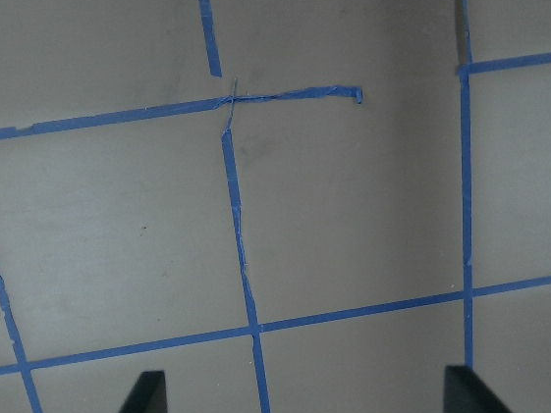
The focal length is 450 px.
Q1. Need depth of pixel (487,59) from the camera. I need it in centimetres.
A1. 44.5

Q2. How far does the camera sit from pixel (116,96)? I need it in centimetres.
A2. 42.1

Q3. How far into the scene is pixel (253,154), counting from the camera? I need it in centimetres.
A3. 44.6

Q4. Can you tell if pixel (468,56) is more than 110 centimeters away from the camera? (Y/N)
A4. N

Q5. Give me the range from the camera to pixel (226,77). I need it in centimetres.
A5. 42.6

Q6. More than 100 centimeters between the camera and pixel (202,246)? (Y/N)
A6. N

